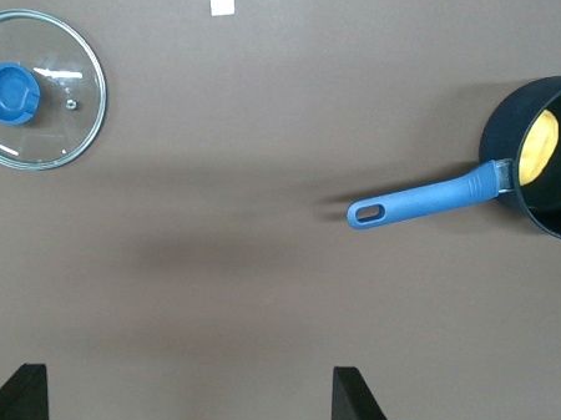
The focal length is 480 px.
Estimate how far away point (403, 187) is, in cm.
55.7
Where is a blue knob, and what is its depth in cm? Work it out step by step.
Location: (10, 96)
Edge pixels: (9, 62), (9, 124)
Span in pixels = 124 - 62 = 62 px
Physical span ≈ 6.0 cm
Distance from the camera = focal length × physical span / span in pixels = 480 × 6.0 / 62 = 46.5 cm
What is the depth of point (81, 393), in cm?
62.0
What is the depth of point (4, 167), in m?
0.55
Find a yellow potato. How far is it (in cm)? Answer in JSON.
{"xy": [545, 133], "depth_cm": 50.4}
